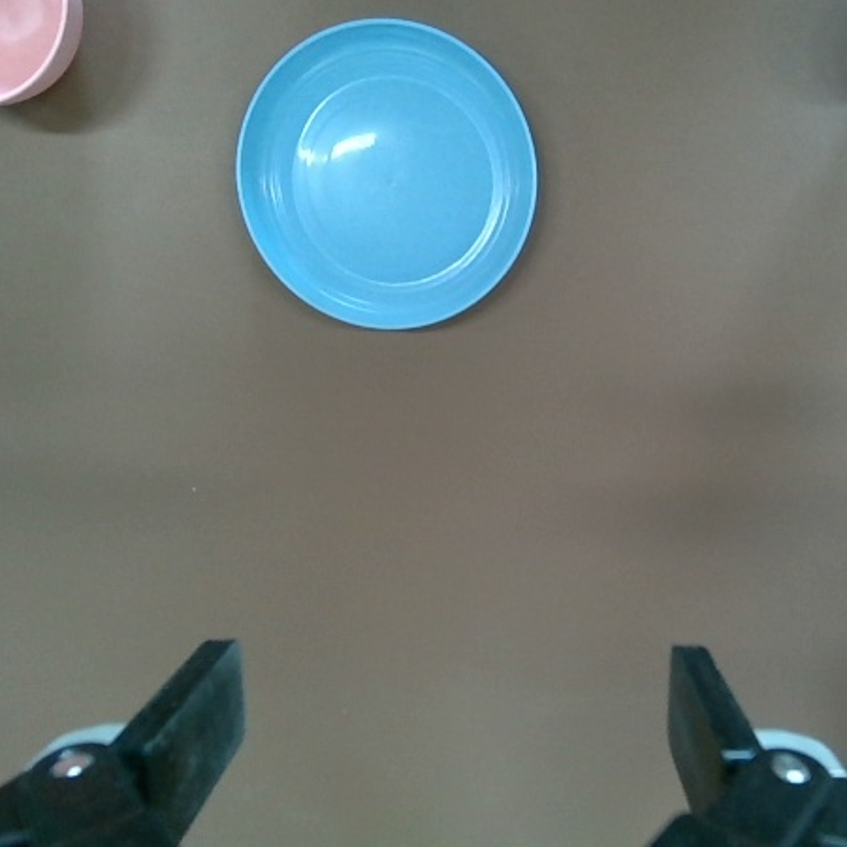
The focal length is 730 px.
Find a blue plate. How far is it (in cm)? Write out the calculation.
Location: (386, 151)
Opposite edges: (277, 64), (495, 283)
Size in the image = √((495 − 277)² + (283 − 64)²) = 309 px
Physical size ≈ 20.0 cm
Distance from the camera = focal length × physical size ÷ size in the image = 730 × 20.0 ÷ 309 = 47.2 cm
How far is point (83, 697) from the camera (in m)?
0.591
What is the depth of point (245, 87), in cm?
49.1
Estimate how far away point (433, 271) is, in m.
0.513
